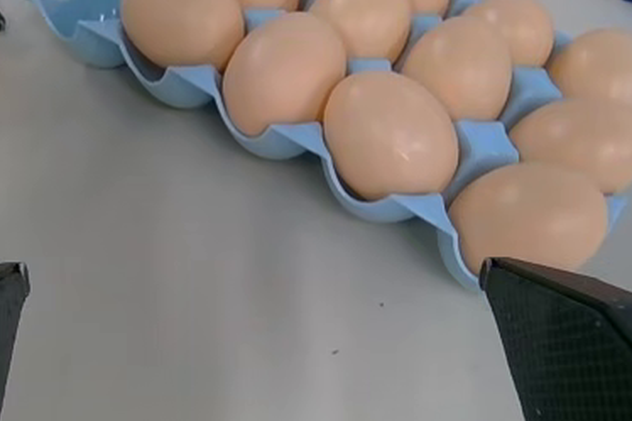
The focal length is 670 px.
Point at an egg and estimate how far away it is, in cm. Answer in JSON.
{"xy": [391, 136], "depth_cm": 21.6}
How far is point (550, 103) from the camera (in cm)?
24.7
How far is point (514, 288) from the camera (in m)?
0.09
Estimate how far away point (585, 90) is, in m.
0.27
